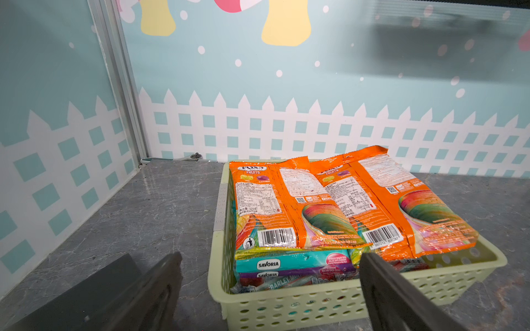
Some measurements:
> For the hand to aim right at the pale yellow-green perforated plastic basket at column 313, row 305, up or down according to its camera?
down
> What's the forward offset of the pale yellow-green perforated plastic basket at column 313, row 305 from the fingertips along the tool axis? (Unit: centimetres)
3.0
> Say whether the pale yellow-green perforated plastic basket at column 313, row 305 is left of the gripper. Return a boolean.
false
